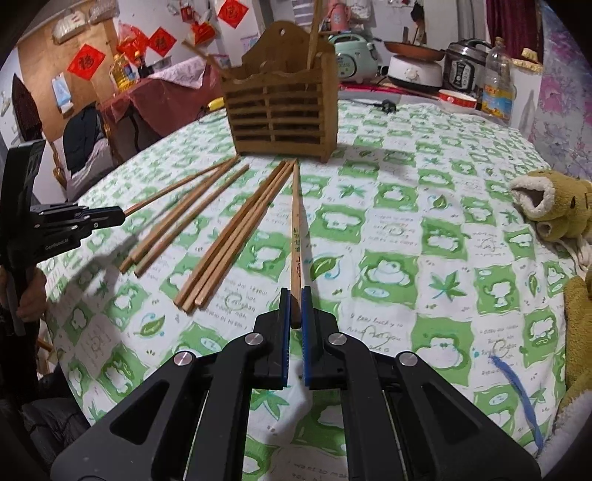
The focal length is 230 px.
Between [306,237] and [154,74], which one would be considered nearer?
[306,237]

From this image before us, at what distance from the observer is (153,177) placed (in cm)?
32.4

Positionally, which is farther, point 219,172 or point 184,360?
point 219,172

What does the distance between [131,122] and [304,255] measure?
2387mm

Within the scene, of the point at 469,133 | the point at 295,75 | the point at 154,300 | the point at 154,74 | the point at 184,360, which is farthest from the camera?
the point at 154,74

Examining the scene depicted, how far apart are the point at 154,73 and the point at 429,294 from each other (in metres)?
1.972

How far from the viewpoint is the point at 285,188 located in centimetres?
24.0

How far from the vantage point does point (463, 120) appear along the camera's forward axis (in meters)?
0.387

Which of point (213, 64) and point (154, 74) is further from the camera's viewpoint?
point (154, 74)

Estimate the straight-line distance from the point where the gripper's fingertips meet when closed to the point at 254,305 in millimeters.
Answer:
35

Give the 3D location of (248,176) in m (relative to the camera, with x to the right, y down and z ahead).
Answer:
(-0.060, -0.075, 0.271)

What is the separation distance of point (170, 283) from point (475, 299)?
235 mm

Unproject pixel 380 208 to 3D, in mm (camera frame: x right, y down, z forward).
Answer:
(77, -26, 197)

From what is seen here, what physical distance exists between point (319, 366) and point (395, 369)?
2.4cm

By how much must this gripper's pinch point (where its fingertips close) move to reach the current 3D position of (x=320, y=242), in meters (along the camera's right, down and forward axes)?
(0.018, -0.032, 0.049)

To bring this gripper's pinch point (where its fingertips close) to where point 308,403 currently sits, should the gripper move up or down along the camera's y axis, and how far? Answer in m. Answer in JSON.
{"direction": "down", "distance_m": 0.051}

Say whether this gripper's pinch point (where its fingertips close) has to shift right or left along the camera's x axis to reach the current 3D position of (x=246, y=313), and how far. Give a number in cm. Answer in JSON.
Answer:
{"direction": "left", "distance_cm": 3.3}

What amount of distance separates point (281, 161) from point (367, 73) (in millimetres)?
758

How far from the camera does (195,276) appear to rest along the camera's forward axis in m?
0.164

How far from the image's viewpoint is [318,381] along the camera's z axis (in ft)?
0.197

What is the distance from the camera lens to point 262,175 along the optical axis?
0.875 feet

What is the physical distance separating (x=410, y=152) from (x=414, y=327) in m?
0.247

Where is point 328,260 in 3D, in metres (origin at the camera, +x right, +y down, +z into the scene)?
(0.023, 0.018, 0.164)

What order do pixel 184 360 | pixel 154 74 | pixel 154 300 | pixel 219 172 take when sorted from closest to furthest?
1. pixel 184 360
2. pixel 154 300
3. pixel 219 172
4. pixel 154 74

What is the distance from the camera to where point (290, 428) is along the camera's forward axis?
86 millimetres

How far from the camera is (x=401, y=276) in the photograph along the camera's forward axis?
0.475 feet

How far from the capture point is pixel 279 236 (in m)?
0.189
